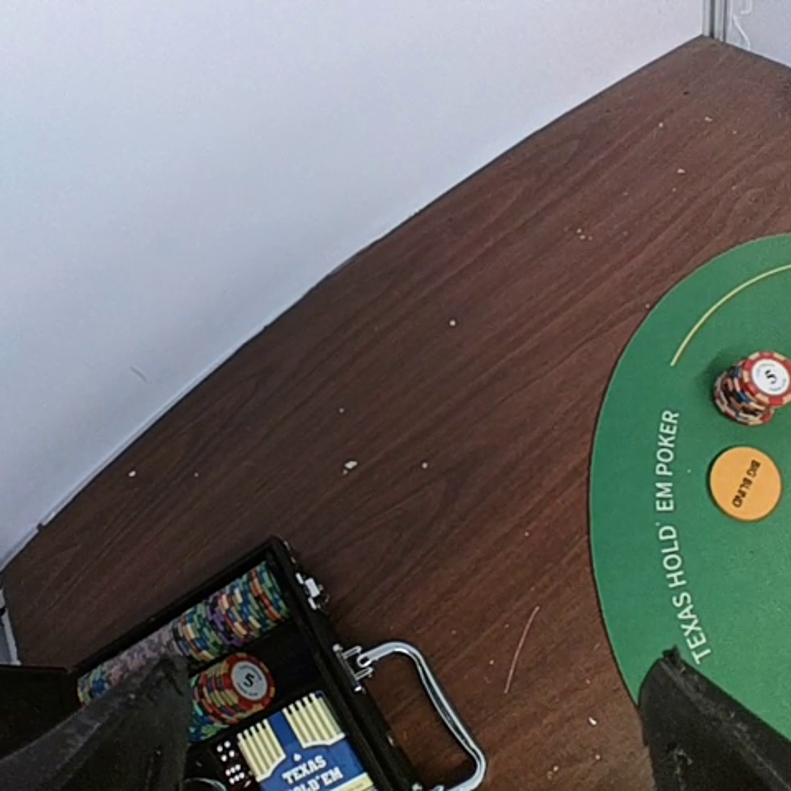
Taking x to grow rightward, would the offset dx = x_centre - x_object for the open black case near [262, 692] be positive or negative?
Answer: Positive
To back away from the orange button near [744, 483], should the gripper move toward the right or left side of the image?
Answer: Left
